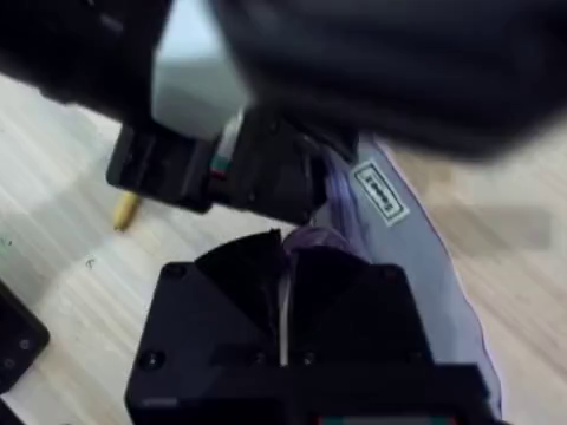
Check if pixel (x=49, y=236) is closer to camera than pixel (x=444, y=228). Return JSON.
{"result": false}

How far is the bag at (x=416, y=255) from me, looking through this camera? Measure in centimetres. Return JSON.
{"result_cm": 27.9}

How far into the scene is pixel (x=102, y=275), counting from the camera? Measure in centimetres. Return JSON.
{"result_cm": 34.3}

